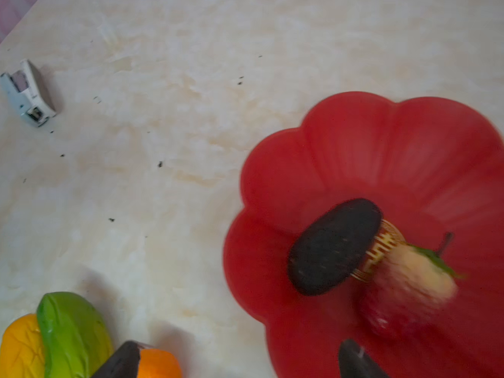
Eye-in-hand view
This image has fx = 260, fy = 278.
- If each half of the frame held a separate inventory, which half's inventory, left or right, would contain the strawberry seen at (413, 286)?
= right
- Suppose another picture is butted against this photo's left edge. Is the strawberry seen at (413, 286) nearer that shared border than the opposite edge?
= no
